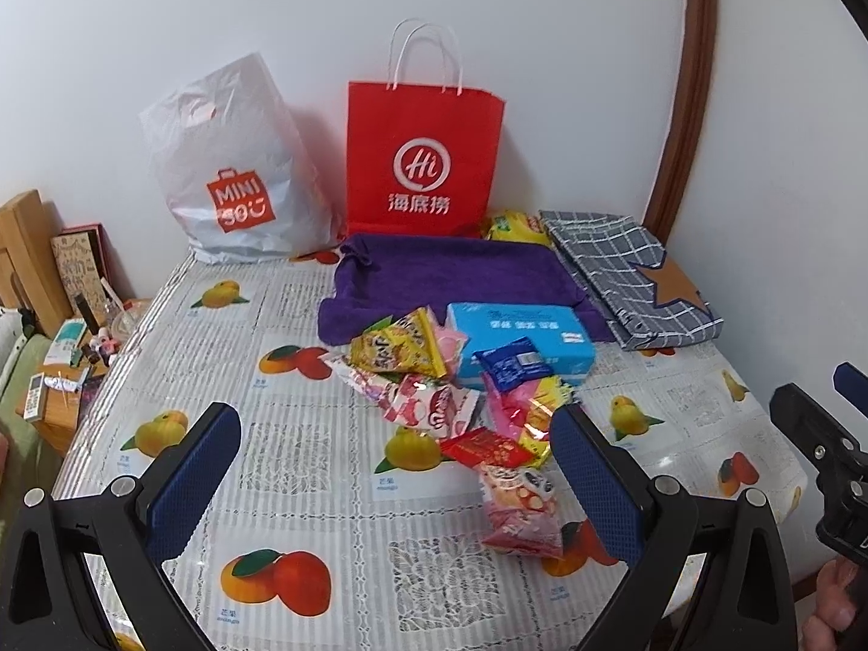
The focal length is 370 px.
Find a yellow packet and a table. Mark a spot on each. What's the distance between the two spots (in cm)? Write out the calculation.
Yellow packet: at (397, 349), depth ≈ 32.1 cm
Table: at (294, 449), depth ≈ 30.5 cm
Gap across the image ≈ 12.9 cm
Depth gap = 32.1 - 30.5 = 1.6 cm
Straight-line distance = √(gap across the image² + depth gap²) = √(12.9² + 1.6²) = 13.0 cm
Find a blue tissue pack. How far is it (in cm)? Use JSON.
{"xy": [552, 339], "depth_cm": 36.4}
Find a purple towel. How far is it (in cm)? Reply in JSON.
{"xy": [451, 280], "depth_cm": 55.1}
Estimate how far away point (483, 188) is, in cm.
55.8
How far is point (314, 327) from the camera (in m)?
0.45
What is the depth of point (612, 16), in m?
0.46
